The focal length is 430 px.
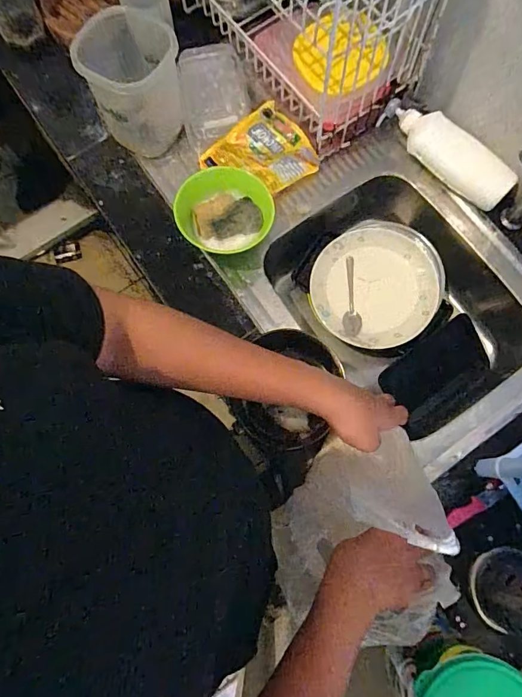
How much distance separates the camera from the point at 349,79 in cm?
68.2

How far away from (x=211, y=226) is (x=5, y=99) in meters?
0.636

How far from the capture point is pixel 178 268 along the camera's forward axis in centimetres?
73.3

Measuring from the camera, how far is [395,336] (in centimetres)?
75.1

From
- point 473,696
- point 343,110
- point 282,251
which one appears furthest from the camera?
point 282,251

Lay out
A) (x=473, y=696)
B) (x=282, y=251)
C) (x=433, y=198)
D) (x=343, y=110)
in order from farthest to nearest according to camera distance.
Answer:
(x=282, y=251) > (x=433, y=198) > (x=343, y=110) > (x=473, y=696)

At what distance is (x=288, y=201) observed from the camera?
29.37 inches

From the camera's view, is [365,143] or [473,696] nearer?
[473,696]

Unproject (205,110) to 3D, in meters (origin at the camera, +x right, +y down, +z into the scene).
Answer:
(-0.095, -0.408, 0.762)

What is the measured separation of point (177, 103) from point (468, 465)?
754 millimetres

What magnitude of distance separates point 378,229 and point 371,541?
0.547 metres

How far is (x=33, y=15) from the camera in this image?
0.823 metres

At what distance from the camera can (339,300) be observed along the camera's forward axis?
2.550 ft

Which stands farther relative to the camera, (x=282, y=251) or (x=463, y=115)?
(x=282, y=251)

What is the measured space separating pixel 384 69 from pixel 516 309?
43.6cm

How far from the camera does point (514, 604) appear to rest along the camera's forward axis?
546mm

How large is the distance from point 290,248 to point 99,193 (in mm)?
375

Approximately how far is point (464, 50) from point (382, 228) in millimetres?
276

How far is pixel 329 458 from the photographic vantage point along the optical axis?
1.919 feet

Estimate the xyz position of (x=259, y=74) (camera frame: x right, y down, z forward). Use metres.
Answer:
(-0.001, -0.474, 0.768)

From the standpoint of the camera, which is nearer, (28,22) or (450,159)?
(450,159)

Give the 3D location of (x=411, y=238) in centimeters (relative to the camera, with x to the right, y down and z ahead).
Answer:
(27.3, -19.5, 78.1)

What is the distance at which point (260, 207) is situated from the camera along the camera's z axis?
27.92 inches
